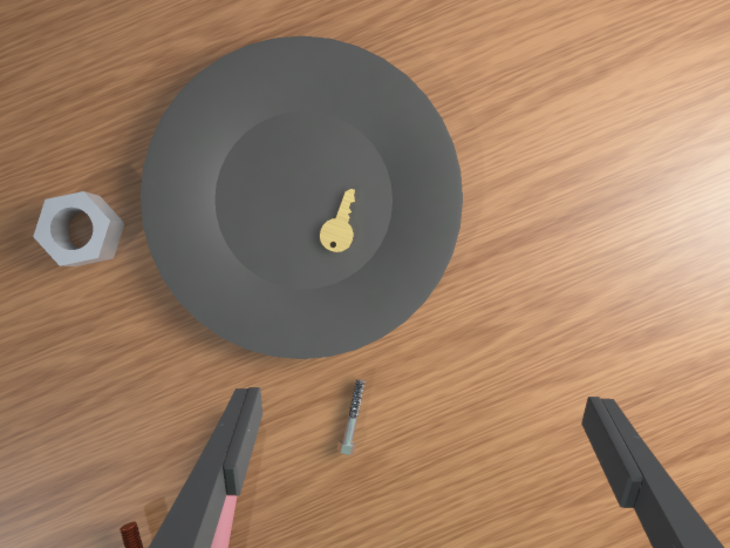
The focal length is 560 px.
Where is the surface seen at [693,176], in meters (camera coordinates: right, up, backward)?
(0.200, 0.059, -0.343)

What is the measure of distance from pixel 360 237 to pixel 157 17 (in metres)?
0.18

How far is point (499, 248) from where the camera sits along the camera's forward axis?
34.2 centimetres

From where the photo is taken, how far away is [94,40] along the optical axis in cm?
33.9

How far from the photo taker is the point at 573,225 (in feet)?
1.12

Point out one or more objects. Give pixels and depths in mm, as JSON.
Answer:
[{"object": "nut", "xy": [60, 224], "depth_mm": 329}, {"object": "bolt", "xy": [352, 420], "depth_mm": 335}, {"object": "key", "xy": [339, 227], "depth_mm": 334}, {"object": "plate", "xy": [291, 175], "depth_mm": 337}]

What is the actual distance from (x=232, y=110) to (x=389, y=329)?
157mm

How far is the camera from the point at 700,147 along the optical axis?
0.34 metres

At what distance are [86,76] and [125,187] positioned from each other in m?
0.07

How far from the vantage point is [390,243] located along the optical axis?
0.34 m

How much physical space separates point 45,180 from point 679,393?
0.41 m

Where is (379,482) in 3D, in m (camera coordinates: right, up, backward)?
(0.009, -0.127, -0.343)

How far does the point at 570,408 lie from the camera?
344 millimetres

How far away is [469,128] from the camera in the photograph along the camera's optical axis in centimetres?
34.2

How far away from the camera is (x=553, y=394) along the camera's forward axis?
343 mm
